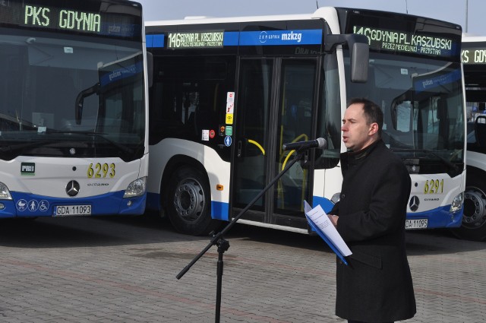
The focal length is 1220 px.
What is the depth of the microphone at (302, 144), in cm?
703.6
